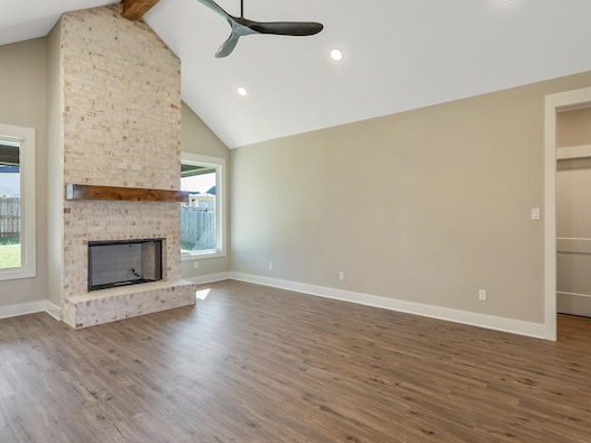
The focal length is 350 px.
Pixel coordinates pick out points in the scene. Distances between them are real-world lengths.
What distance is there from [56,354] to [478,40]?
5032 mm

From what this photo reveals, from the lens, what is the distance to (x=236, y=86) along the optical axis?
18.3 feet

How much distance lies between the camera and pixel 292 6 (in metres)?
3.87

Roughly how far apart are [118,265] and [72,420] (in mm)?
3135

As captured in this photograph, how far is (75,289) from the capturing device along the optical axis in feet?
14.5

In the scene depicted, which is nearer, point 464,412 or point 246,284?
point 464,412

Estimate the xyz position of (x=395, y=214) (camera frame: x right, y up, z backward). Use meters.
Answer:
(1.35, 0.09, -4.70)

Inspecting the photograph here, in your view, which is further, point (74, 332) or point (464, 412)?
point (74, 332)

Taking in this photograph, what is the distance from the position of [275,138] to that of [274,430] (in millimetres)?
4995

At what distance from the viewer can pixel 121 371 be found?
2.98 m

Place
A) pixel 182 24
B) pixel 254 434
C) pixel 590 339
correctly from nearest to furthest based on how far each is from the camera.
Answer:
pixel 254 434 → pixel 590 339 → pixel 182 24

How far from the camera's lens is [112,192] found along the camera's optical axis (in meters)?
4.51

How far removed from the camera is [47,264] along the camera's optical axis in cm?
486

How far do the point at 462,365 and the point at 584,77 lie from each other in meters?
2.98

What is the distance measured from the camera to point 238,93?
18.7 ft

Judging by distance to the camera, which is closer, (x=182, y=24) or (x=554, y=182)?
(x=554, y=182)

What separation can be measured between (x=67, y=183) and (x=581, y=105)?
5.68 metres

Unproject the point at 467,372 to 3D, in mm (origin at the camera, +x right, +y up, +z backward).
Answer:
(1403, -1235, -2807)

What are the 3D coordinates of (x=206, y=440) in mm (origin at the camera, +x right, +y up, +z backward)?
(-504, -1254, -2038)

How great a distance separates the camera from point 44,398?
2.57m

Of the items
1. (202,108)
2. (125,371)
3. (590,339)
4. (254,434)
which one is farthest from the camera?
(202,108)

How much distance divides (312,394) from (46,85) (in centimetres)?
510

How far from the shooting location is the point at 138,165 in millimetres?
4958
